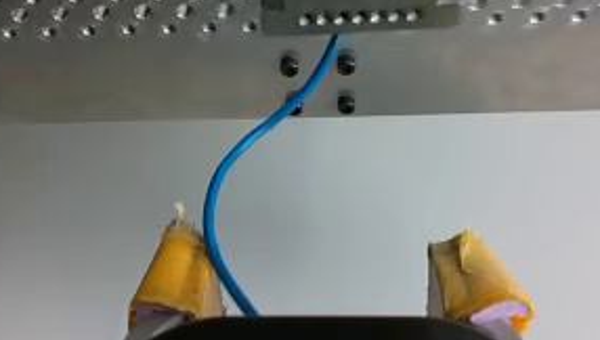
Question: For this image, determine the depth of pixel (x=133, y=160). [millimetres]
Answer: 587

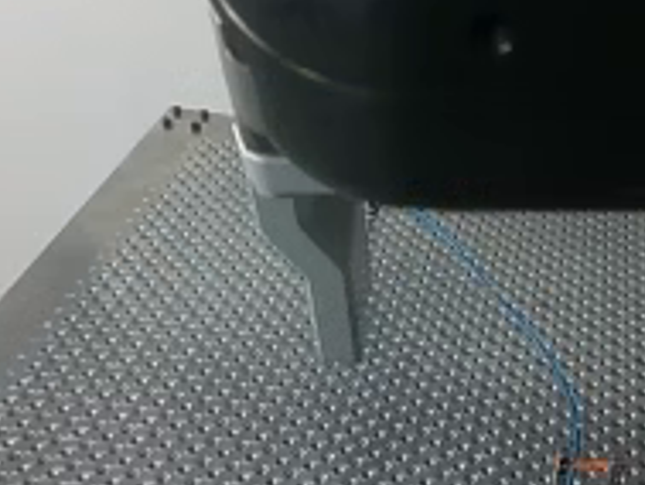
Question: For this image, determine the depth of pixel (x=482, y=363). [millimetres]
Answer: 798

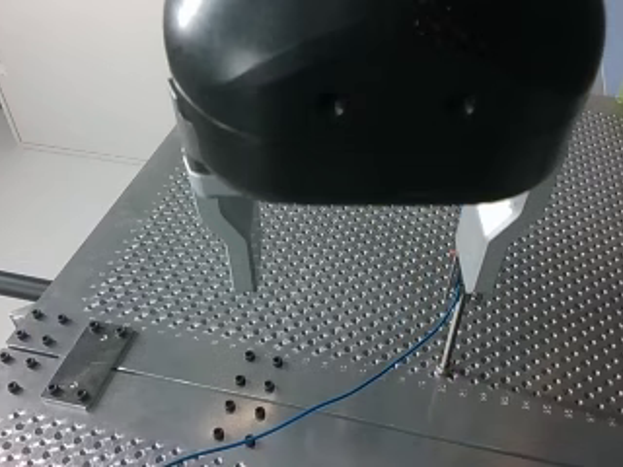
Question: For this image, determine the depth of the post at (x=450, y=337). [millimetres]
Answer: 565

